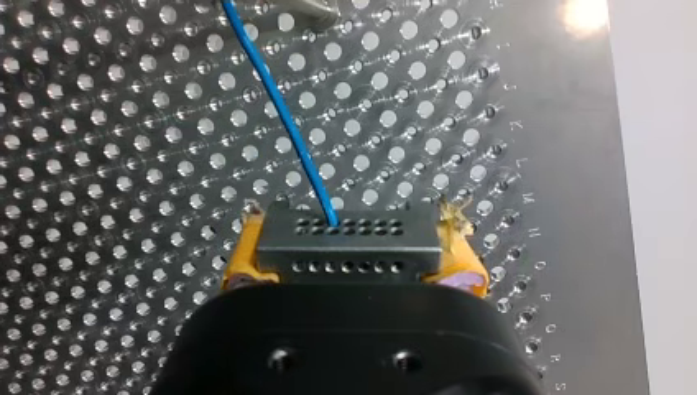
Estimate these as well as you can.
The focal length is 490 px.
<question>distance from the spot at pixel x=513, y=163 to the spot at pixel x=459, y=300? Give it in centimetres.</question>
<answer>19.6 cm</answer>
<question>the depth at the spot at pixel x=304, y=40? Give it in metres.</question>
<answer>0.259 m</answer>
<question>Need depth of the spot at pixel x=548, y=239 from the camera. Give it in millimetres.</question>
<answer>274 mm</answer>
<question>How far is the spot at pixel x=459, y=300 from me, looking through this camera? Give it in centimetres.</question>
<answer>8.5 cm</answer>
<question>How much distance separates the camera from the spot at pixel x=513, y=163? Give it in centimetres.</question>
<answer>26.4 cm</answer>
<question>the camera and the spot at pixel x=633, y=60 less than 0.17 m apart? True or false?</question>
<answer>false</answer>
